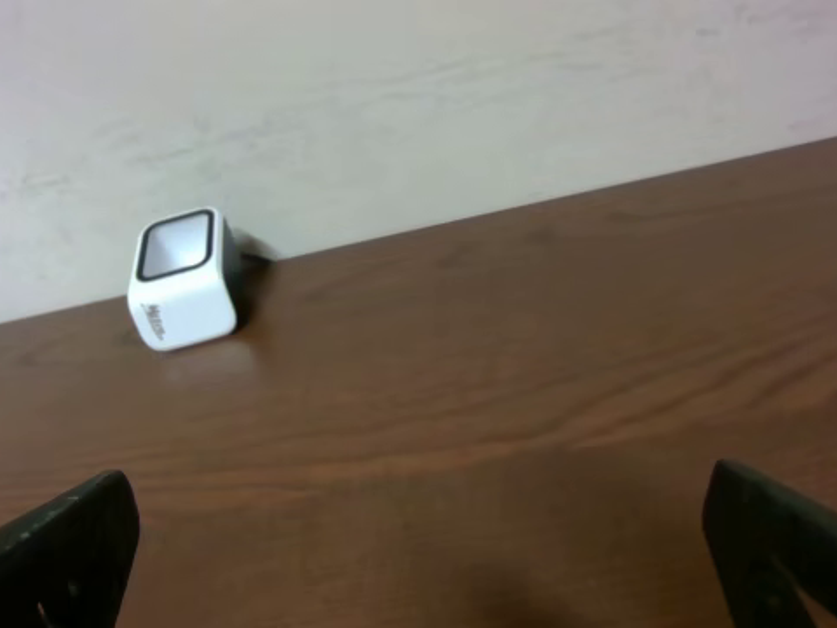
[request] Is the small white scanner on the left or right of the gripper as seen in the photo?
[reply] The answer is left.
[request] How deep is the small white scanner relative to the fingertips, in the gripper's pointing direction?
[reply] Around 36.7 cm forward.
